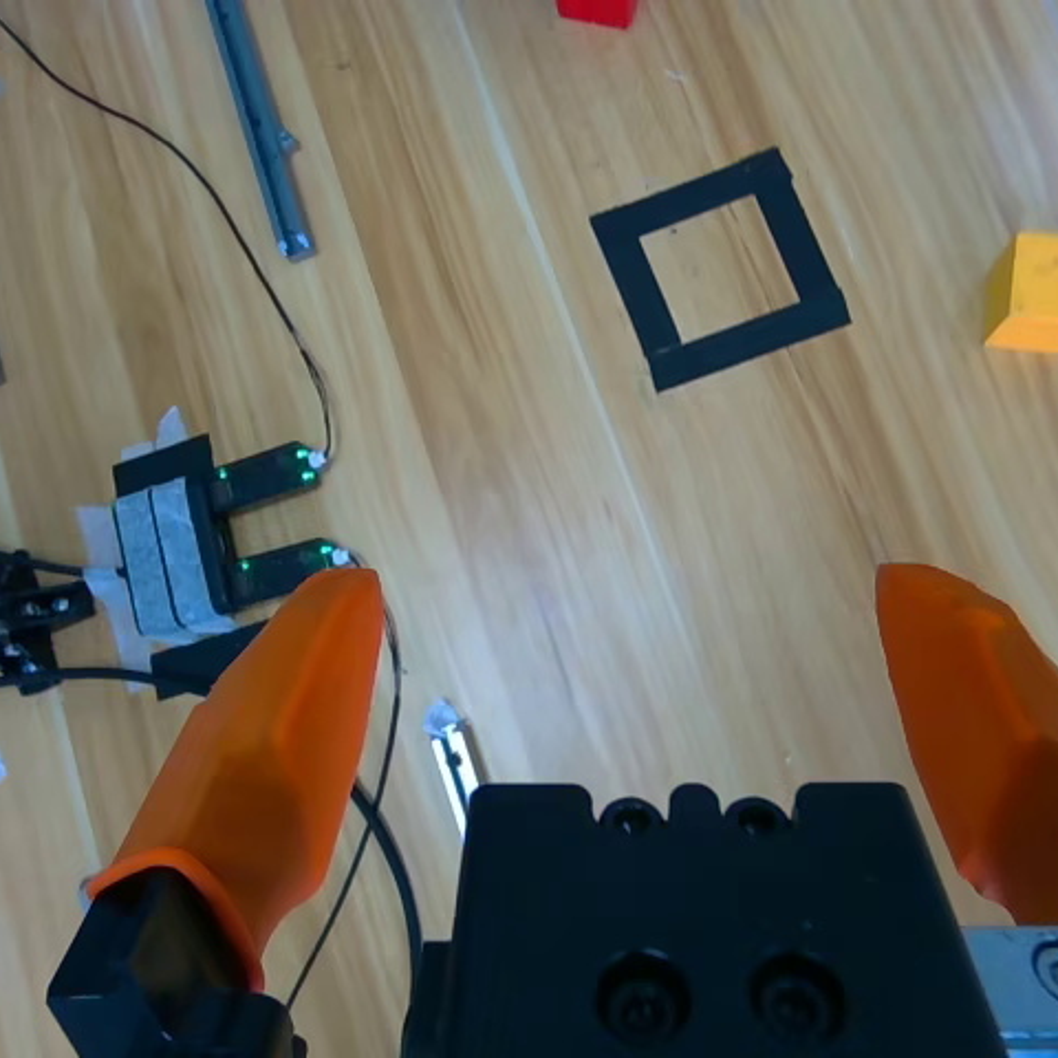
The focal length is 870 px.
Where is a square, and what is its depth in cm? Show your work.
Pixel: (761, 177)
Opposite edges: (626, 305), (814, 234)
Span in the image = √((814 − 626)² + (305 − 234)²) = 201 px
True span ≈ 10.0 cm
Distance from the camera = focal length × true span / span in the image = 870 × 10.0 / 201 = 43.3 cm
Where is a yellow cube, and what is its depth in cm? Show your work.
Pixel: (1050, 276)
Opposite edges: (1041, 352), (1050, 235)
Span in the image = √((1050 − 1041)² + (352 − 235)²) = 117 px
True span ≈ 5.2 cm
Distance from the camera = focal length × true span / span in the image = 870 × 5.2 / 117 = 38.7 cm
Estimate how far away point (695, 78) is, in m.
0.45
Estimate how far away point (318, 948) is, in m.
0.41
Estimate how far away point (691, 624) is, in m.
0.41
